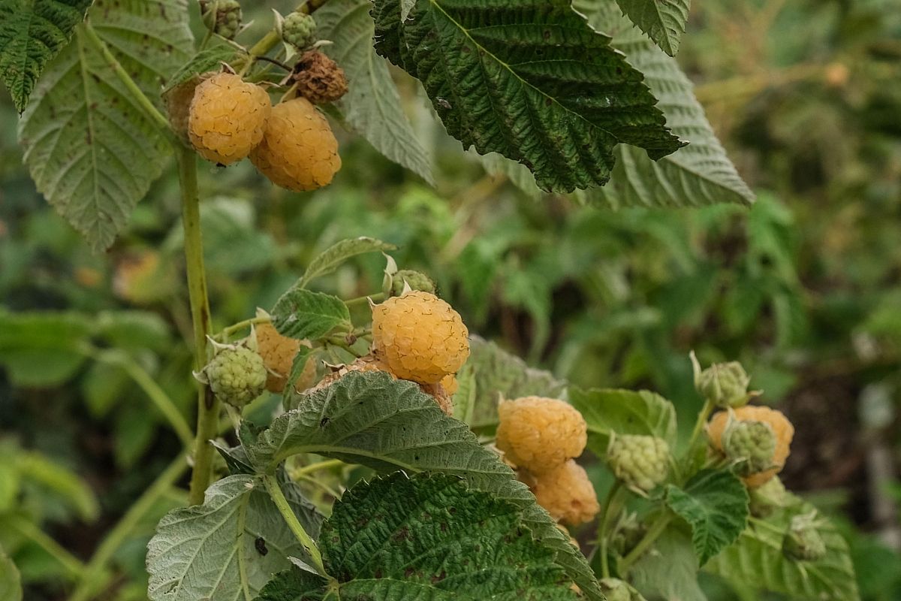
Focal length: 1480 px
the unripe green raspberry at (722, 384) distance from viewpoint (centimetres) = 33.0
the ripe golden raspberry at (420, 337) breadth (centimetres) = 1.9
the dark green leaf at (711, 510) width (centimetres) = 1.7
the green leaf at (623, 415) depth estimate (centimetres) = 34.9
